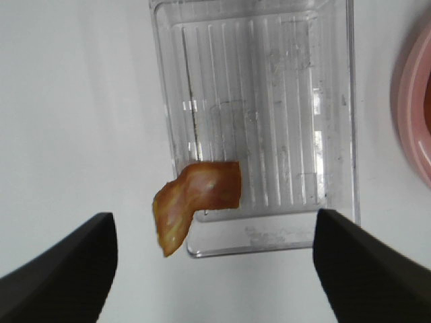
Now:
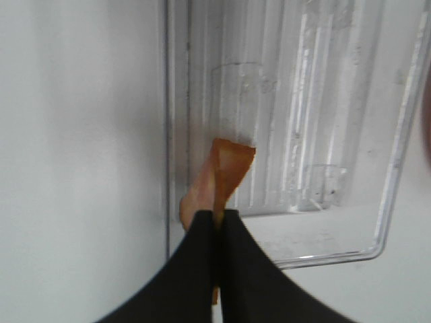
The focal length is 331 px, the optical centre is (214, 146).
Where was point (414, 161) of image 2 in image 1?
[394, 165]
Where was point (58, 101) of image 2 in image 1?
[110, 140]
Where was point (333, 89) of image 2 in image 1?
[306, 112]
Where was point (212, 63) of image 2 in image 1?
[210, 104]
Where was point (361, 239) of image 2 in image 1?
hidden
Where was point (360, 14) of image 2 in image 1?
[317, 55]
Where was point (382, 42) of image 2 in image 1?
[341, 73]
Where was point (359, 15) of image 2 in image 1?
[317, 57]
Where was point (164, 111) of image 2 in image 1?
[180, 140]
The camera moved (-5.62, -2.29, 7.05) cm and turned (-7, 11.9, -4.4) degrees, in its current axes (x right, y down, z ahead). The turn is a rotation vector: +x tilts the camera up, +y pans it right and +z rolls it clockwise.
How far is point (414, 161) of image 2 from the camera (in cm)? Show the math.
Match in image 1: (394, 165)
Lens distortion: small
Without the rotation = (394, 165) rotated by (7, -11.9, 4.4) degrees = (312, 135)
Parallax in x = 312 − 414 = -102 px
Pixels from centre = 312 − 214 = 98 px
Depth = (focal length × move right − pixels from centre × move ahead) / parallax = (331 × (-5.62) − 98 × 7.05) / (-102) = (-1860.22 − 690.9) / (-102) = -2551.12 / (-102) = 25.0 cm
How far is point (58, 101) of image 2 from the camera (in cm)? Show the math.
Match in image 1: (110, 140)
Lens distortion: small
Without the rotation = (110, 140) rotated by (7, -11.9, 4.4) degrees = (29, 85)
Parallax in x = 29 − 58 = -29 px
Pixels from centre = 29 − 214 = -185 px
Depth = (focal length × move right − pixels from centre × move ahead) / parallax = (331 × (-5.62) − (-185) × 7.05) / (-29) = (-1860.22 − (-1304.25)) / (-29) = -555.97 / (-29) = 19.2 cm
